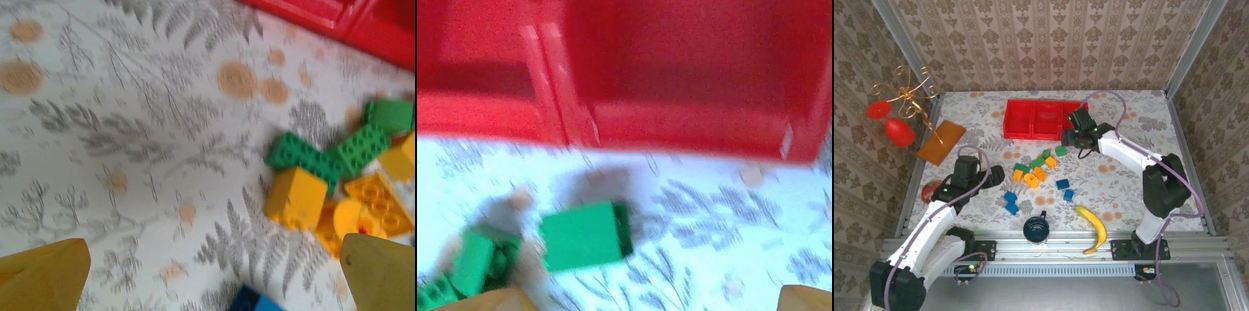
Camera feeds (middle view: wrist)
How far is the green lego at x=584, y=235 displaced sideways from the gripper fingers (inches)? From here, 1.2 in to the left.
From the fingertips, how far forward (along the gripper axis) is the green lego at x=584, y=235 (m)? Estimated 0.082 m.
